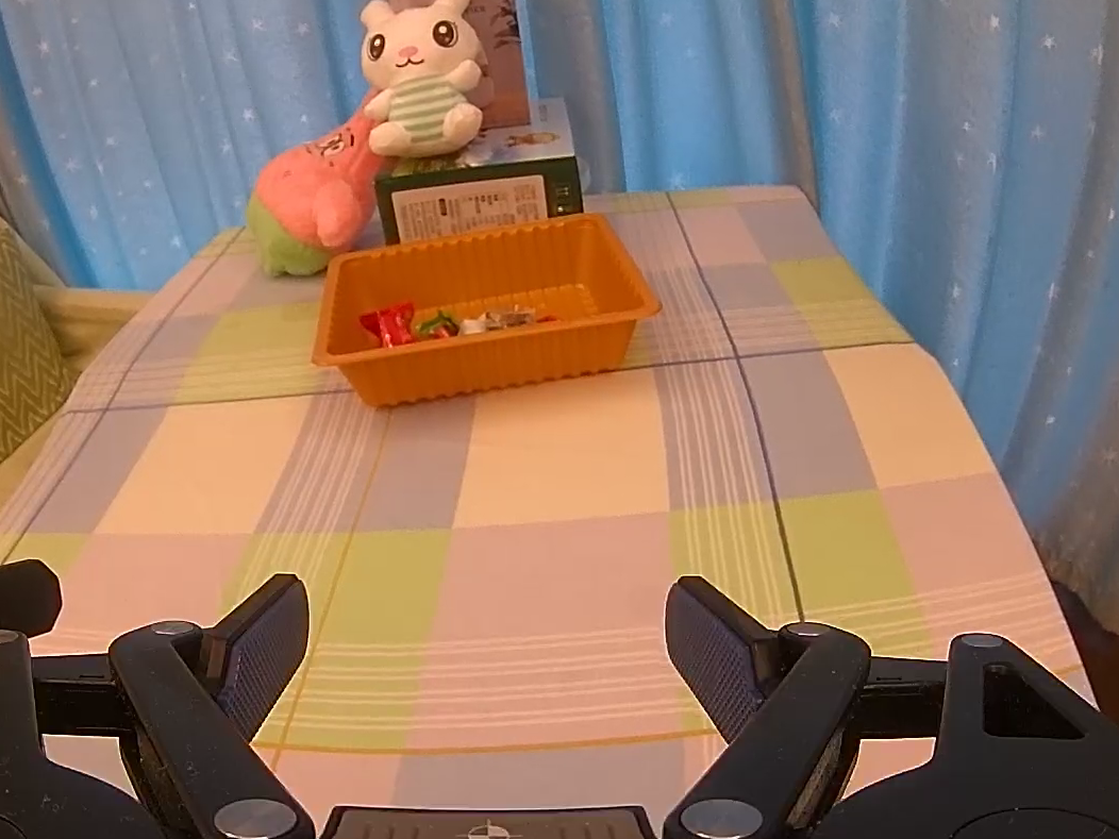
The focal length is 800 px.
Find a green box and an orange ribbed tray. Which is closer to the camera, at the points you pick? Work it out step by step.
Green box: pixel (480, 197), depth ≈ 78.1 cm
Orange ribbed tray: pixel (480, 372), depth ≈ 64.4 cm
Comparison: 64.4 < 78.1
Closer: orange ribbed tray
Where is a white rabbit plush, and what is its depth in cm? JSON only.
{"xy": [421, 80], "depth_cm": 75.8}
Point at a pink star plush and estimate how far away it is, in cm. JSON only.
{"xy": [320, 191], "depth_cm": 85.7}
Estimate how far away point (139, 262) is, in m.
1.556
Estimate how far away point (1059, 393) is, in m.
1.041
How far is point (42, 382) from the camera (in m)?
1.392
